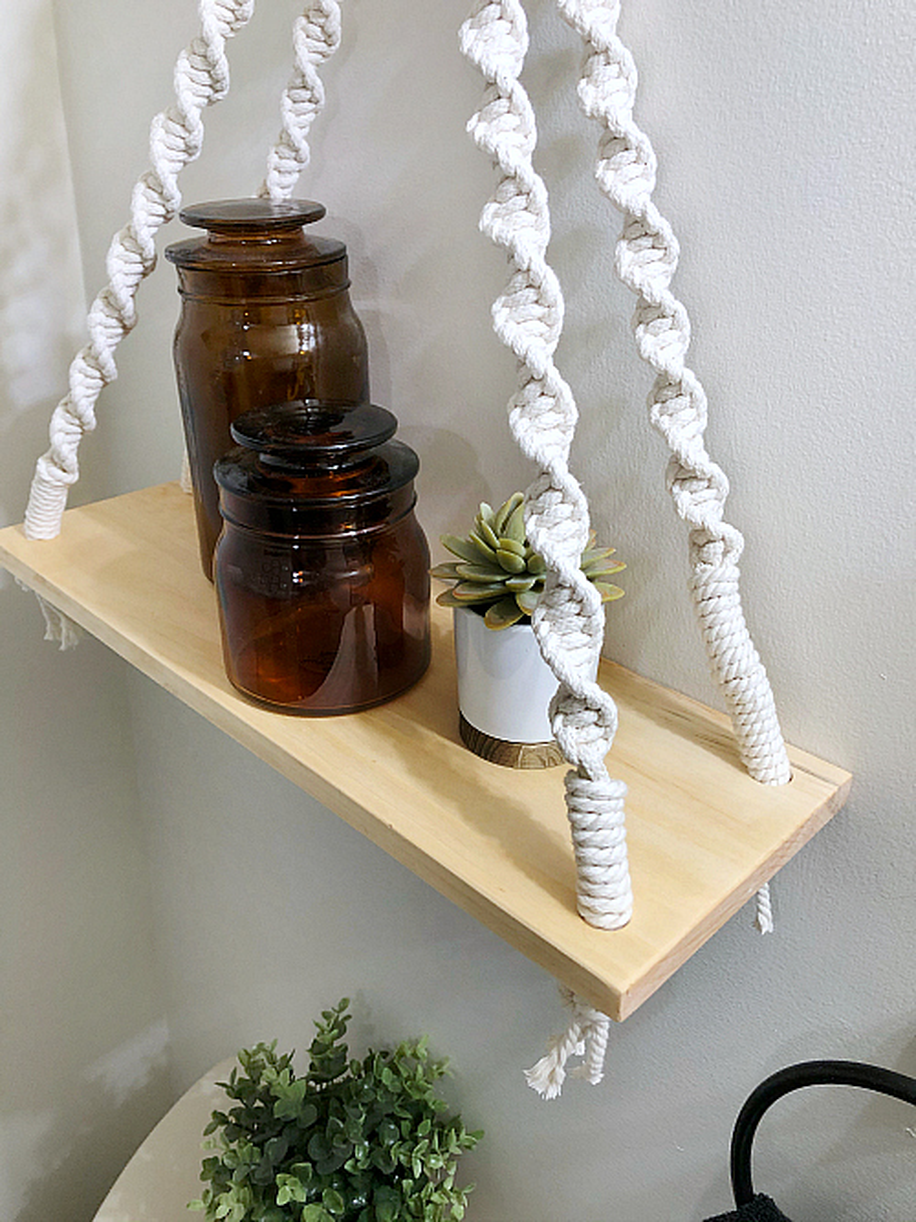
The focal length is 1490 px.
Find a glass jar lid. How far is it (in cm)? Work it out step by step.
Location: (314, 431)
Opposite edges: (233, 436), (396, 427)
Span in the image = sqrt((396 - 233)^2 + (436 - 427)^2) = 163 px
Physical span ≈ 7.8 cm
Depth = focal length * physical span / span in the image = 1490 * 7.8 / 163 = 71.3 cm
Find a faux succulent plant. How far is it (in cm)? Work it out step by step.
Location: (510, 567)
Opposite edges: (436, 567), (625, 567)
Span in the image = 625 - 436 = 189 px
Physical span ≈ 8.7 cm
Depth = focal length * physical span / span in the image = 1490 * 8.7 / 189 = 68.6 cm
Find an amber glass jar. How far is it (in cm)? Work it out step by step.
Location: (257, 328)
Opposite edges: (209, 574), (290, 200)
Span in the image = sqrt((290 - 209)^2 + (574 - 200)^2) = 383 px
Physical span ≈ 20.0 cm
Depth = focal length * physical span / span in the image = 1490 * 20.0 / 383 = 77.8 cm
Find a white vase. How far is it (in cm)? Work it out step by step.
Location: (504, 693)
Opposite edges: (477, 612), (528, 766)
Span in the image = sqrt((528 - 477)^2 + (766 - 612)^2) = 162 px
Physical span ≈ 7.6 cm
Depth = focal length * physical span / span in the image = 1490 * 7.6 / 162 = 69.9 cm
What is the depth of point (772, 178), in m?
0.63
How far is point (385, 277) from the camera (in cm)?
82.1
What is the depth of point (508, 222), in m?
0.60
